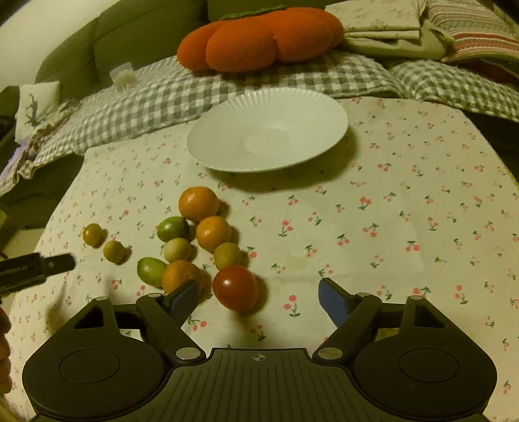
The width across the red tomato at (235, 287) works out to 38 mm.
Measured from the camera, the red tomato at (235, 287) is 174 mm away.
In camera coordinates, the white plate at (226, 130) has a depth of 333 mm.
